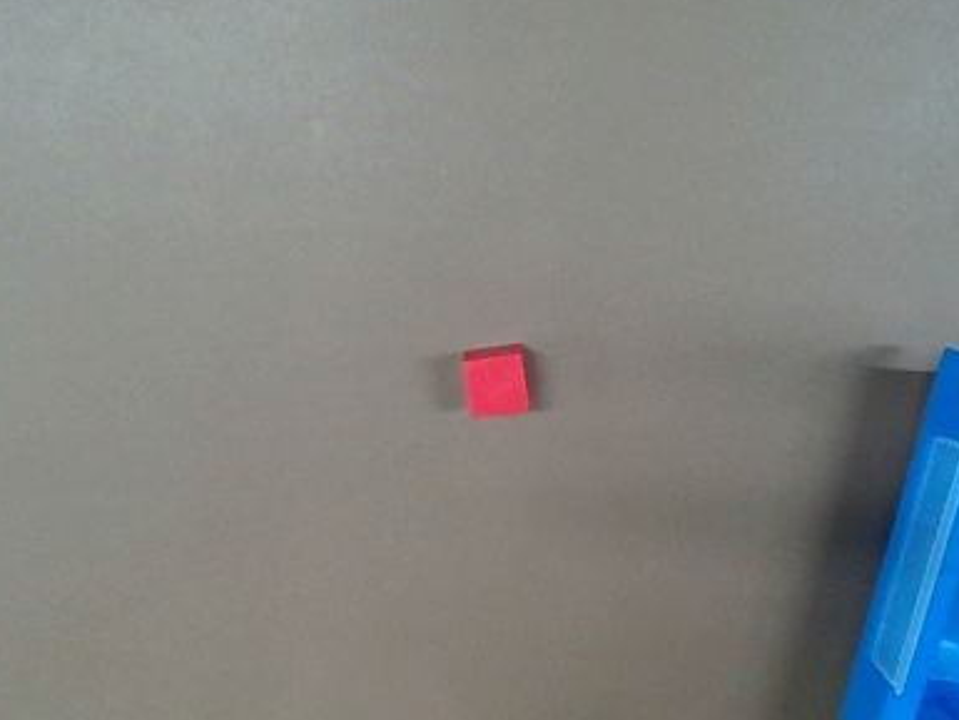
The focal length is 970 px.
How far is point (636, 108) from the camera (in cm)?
54.9
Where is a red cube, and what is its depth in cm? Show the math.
Location: (494, 372)
Edges: (492, 346), (500, 415)
Size in the image = √((500 - 492)² + (415 - 346)²) = 69 px
Real size ≈ 4.1 cm
Distance from the camera = focal length × real size / size in the image = 970 × 4.1 / 69 = 57.6 cm
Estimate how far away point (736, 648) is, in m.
0.641
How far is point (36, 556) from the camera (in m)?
0.652
